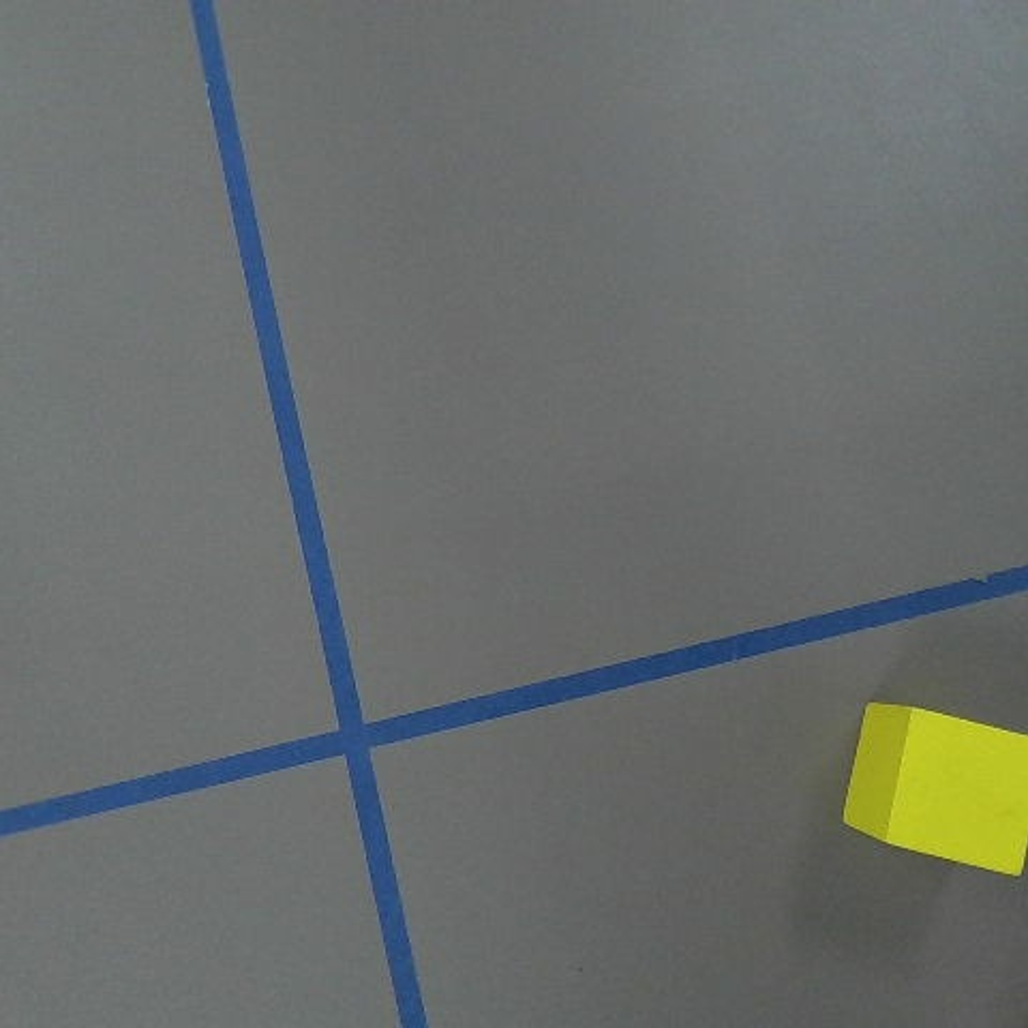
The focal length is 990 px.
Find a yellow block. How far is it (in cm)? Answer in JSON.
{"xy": [945, 787], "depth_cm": 35.6}
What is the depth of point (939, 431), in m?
0.423
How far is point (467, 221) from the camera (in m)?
0.436
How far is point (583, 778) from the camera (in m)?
0.406
